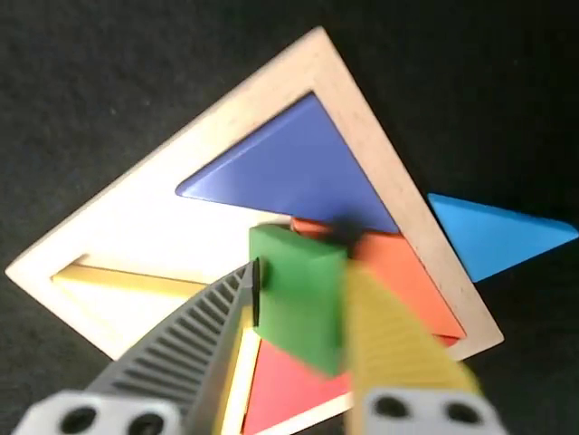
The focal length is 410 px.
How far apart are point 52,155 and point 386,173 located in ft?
0.311

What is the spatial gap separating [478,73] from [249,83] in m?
0.059

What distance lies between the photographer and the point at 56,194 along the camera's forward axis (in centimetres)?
12.4

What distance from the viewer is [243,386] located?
15.2 cm

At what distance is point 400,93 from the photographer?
0.109 metres

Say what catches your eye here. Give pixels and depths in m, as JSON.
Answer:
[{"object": "dark blue triangle", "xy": [289, 173], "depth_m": 0.111}, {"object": "pale wooden tray", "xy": [362, 101], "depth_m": 0.101}, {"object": "light blue triangle", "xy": [493, 236], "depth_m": 0.121}]

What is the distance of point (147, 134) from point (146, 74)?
1.6 centimetres

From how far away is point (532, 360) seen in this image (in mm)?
155

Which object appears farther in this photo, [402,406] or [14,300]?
[14,300]

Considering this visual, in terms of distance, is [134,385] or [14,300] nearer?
[134,385]

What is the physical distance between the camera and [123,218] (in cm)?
11.8

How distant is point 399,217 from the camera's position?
11.8 centimetres

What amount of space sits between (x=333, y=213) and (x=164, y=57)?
0.201ft

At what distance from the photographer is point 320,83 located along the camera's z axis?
0.100 metres

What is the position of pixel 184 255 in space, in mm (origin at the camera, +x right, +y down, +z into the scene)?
(-29, 13, 125)

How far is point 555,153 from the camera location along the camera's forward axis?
0.116m

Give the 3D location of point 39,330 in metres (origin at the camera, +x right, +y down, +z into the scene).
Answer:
(-0.084, 0.041, 0.144)

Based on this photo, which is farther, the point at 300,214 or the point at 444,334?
the point at 444,334
